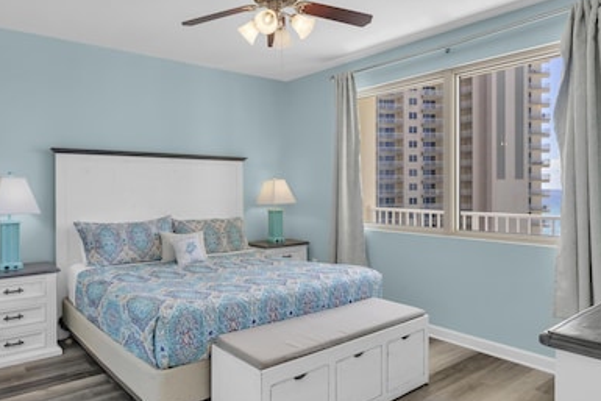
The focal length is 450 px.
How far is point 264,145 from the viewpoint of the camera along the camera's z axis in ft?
17.4

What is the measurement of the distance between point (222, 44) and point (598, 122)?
293 cm

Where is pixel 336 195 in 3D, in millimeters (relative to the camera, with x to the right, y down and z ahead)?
(349, -40, 4655)

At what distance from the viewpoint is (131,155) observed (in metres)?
4.13

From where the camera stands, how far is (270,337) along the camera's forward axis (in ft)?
7.77

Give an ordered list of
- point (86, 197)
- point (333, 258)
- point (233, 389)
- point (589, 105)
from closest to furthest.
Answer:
point (233, 389)
point (589, 105)
point (86, 197)
point (333, 258)

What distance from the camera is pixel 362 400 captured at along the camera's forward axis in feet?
8.26

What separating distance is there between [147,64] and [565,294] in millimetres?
3956

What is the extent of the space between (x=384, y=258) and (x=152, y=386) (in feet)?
8.66

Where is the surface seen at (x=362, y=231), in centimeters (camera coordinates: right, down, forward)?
(59, 31, 444)

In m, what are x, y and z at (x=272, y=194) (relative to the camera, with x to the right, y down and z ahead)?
(-0.32, -0.06, 4.75)

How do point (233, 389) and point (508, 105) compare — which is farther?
point (508, 105)

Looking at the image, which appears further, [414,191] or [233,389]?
[414,191]

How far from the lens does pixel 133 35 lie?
3.72 metres

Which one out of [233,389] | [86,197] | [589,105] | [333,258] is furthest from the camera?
[333,258]

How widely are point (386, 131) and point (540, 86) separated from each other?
4.90 feet

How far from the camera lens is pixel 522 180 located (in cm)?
395

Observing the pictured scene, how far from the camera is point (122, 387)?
2.75 metres

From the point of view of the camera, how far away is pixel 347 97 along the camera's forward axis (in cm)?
459

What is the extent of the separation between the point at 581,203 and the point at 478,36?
4.84ft

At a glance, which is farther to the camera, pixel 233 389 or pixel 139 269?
pixel 139 269

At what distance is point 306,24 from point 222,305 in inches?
65.8

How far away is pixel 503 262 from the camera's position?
11.6 feet
